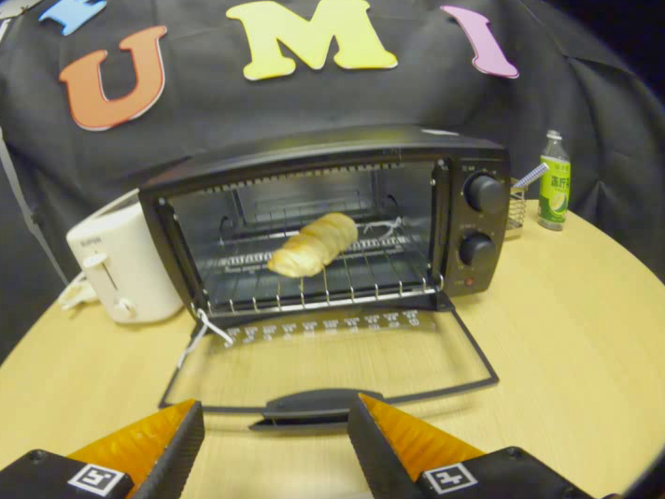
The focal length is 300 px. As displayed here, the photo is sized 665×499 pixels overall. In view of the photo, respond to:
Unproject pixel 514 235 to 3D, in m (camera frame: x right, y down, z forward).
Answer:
(0.310, -0.037, 0.439)

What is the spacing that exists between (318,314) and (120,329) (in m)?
0.26

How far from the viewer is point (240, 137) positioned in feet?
1.93

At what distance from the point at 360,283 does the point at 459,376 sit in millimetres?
141

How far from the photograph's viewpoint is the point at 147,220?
23.2 cm

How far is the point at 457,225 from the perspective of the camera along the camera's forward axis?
259 millimetres

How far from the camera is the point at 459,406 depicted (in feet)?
0.58

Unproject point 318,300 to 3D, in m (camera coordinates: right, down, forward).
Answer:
(-0.014, 0.056, 0.288)

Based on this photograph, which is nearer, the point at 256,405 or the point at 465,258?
the point at 256,405

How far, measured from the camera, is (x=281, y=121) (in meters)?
0.59

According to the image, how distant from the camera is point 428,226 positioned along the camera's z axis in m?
0.28

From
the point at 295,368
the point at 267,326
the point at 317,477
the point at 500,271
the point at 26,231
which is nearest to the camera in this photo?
the point at 317,477

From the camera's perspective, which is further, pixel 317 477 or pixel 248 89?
pixel 248 89

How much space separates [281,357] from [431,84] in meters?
0.73

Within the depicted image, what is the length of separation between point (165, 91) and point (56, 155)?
0.36 metres

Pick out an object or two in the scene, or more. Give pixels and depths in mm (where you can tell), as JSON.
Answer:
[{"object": "door handle", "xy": [311, 406]}, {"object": "wooden table", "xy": [569, 356]}, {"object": "green bottle", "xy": [553, 179]}, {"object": "toaster oven", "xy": [471, 221], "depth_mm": 257}, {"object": "white toaster", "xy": [125, 263], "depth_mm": 271}]

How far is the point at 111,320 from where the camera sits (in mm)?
318

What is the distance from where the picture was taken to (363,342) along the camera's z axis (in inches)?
10.23
